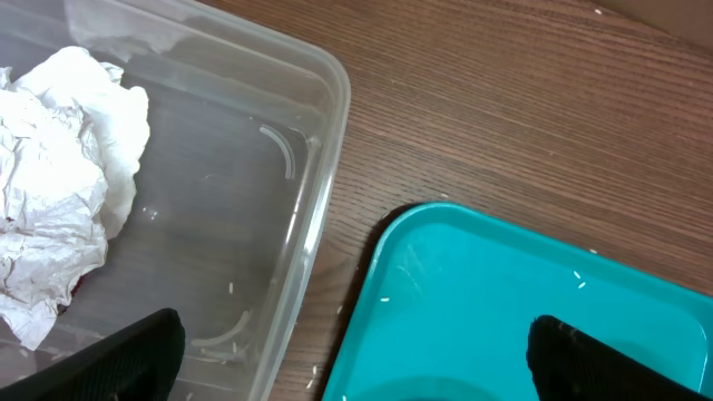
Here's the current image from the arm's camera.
If the gripper moves 6.1 cm in the direction it points, is it still short of the teal tray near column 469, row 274, or not? (yes/no) Yes
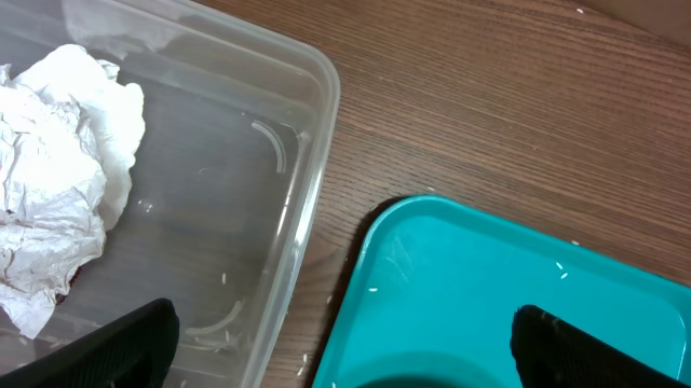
If the gripper moves 32 cm in the direction it points, is it still short of the teal tray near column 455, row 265, or not? (yes/no) No
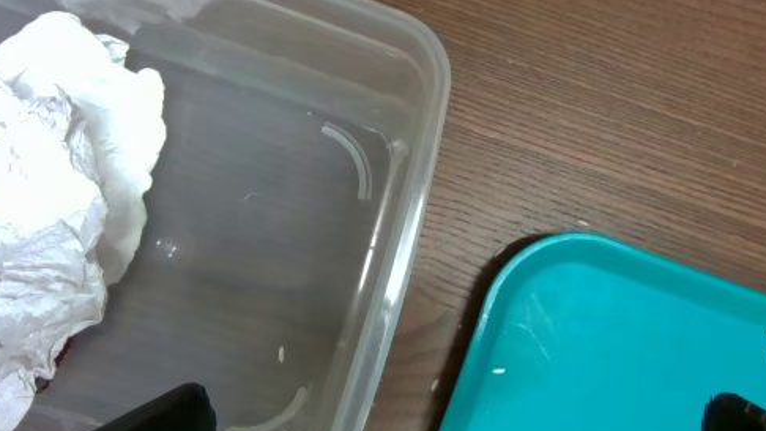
If the gripper moves 20 cm in the direction it points, is it still short of the white tissue near column 57, row 112, or not? (yes/no) No
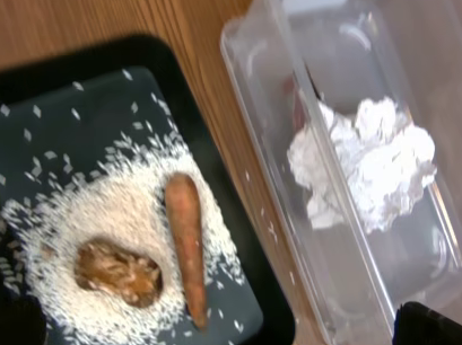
If the gripper moves 32 cm in the direction it points, is it still short of the carrot near column 181, row 191, or not? (yes/no) No
